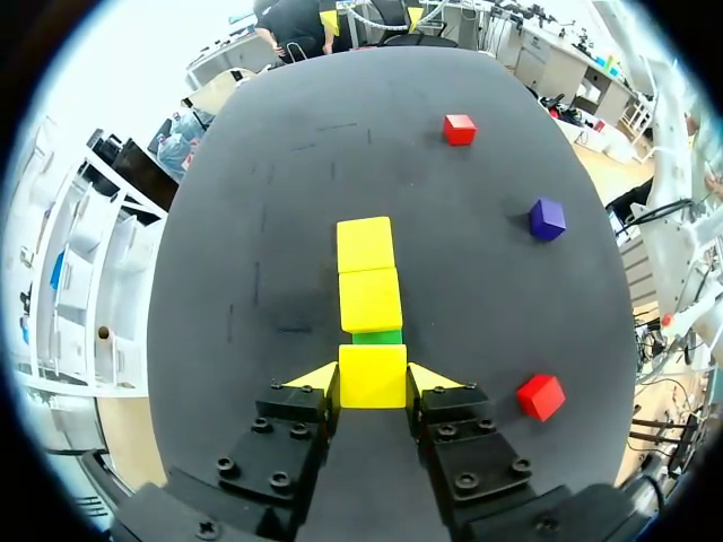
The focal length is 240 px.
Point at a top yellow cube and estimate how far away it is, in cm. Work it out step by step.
Pixel: (365, 248)
Edge pixels: (336, 247), (391, 241)
Span in the image = √((391 - 336)² + (247 - 241)²) = 55 px
Physical span ≈ 3.0 cm
Distance from the camera = focal length × physical span / span in the image = 240 × 3.0 / 55 = 13.1 cm
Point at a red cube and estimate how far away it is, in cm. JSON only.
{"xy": [460, 130], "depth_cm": 23.1}
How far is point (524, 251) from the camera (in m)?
0.208
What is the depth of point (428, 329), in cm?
19.8
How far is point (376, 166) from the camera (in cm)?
25.5
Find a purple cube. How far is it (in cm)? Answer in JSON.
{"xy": [546, 215], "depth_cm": 18.4}
